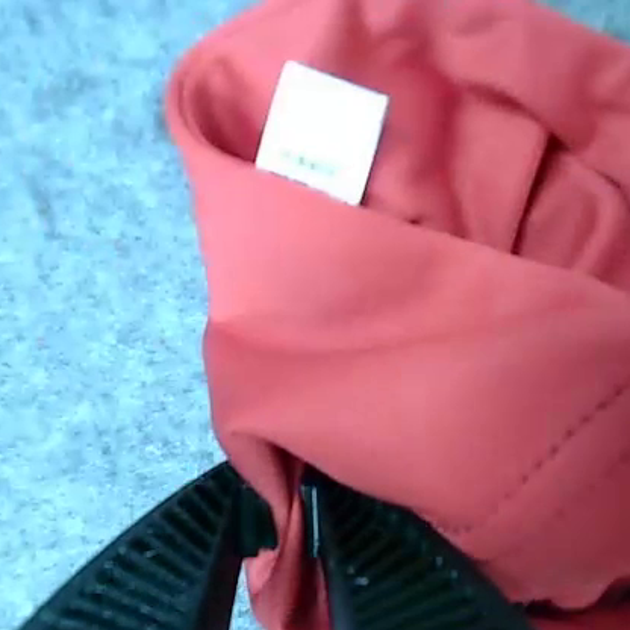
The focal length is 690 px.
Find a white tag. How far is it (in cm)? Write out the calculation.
Position in the image: (323, 127)
Edge pixels: (268, 113), (375, 152)
Size in pixels = sqrt((375 - 268)**2 + (152 - 113)**2) = 114 px
True size ~ 1.7 cm
Distance = focal length * true size / size in pixels = 690 * 1.7 / 114 = 10.3 cm
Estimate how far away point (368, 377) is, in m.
0.103
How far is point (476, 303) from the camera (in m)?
0.100
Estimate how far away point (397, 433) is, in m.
0.102
